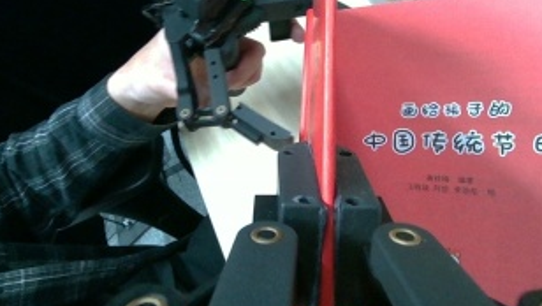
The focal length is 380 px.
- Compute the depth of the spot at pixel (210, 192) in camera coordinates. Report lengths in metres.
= 0.380
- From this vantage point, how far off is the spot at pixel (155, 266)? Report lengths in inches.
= 17.6
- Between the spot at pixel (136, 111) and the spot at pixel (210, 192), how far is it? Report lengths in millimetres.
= 104
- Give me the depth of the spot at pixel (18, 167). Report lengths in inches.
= 15.7
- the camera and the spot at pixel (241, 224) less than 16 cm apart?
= no
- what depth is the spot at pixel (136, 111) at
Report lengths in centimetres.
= 35.0
